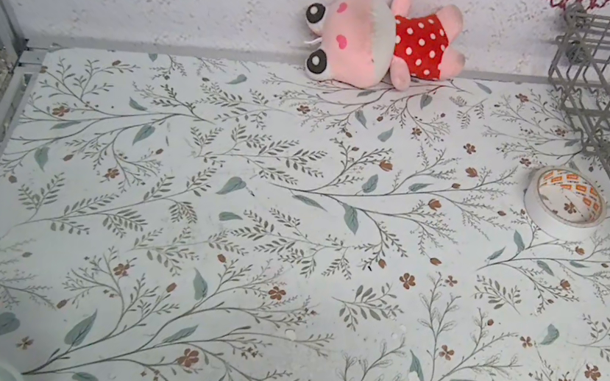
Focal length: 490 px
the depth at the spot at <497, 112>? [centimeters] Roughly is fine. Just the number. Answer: 66
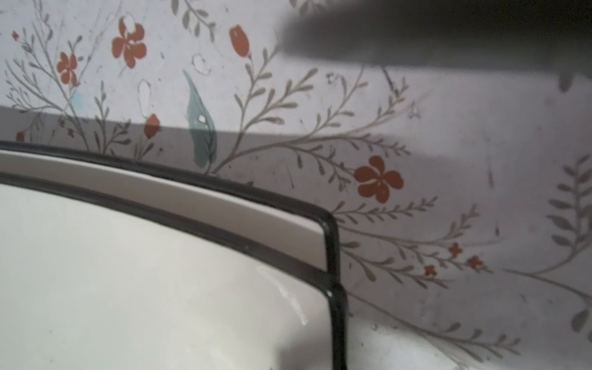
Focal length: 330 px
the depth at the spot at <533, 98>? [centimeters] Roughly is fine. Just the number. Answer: 8
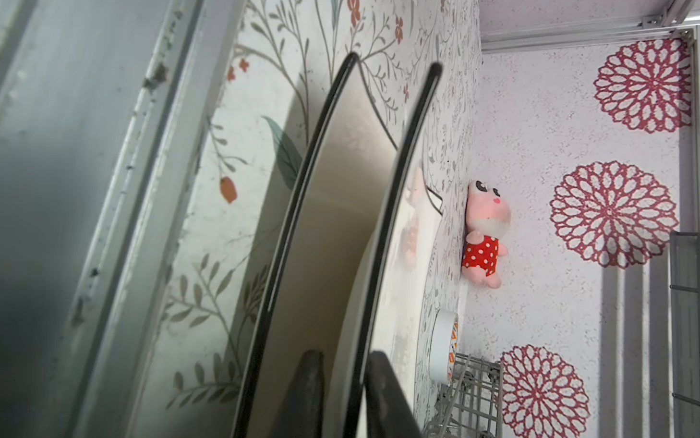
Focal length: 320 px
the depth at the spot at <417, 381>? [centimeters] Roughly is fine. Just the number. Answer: 41
